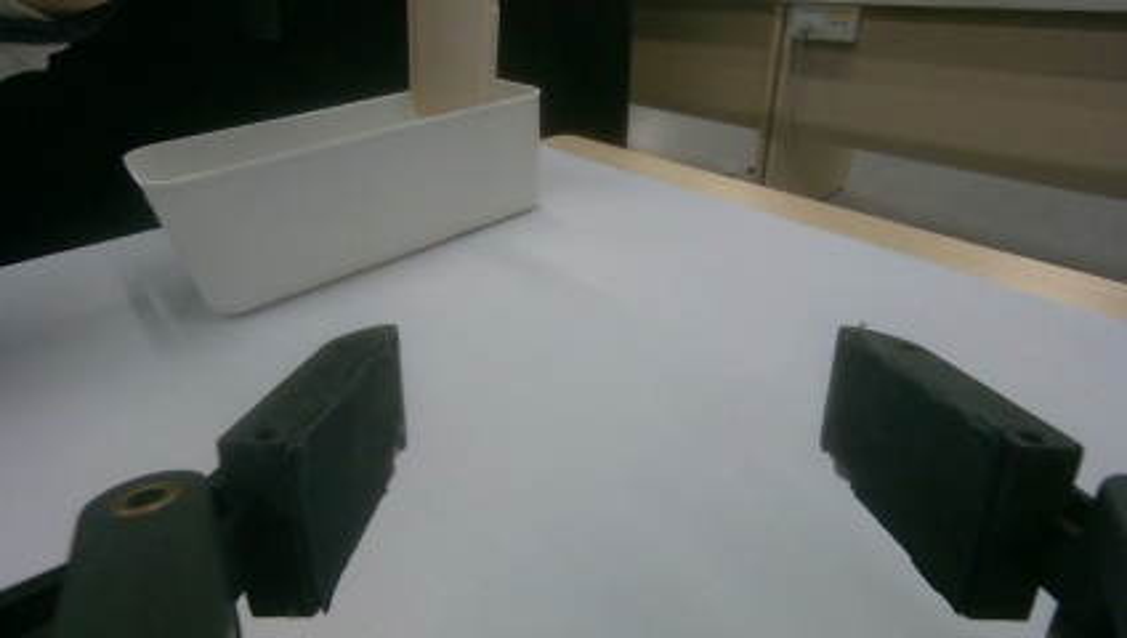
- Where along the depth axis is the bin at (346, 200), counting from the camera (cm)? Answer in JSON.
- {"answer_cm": 37.7}
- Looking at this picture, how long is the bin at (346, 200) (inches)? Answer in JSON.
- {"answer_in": 10.1}
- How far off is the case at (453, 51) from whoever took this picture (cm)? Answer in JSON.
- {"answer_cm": 44.6}
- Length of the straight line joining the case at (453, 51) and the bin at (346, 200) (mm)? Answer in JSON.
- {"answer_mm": 157}
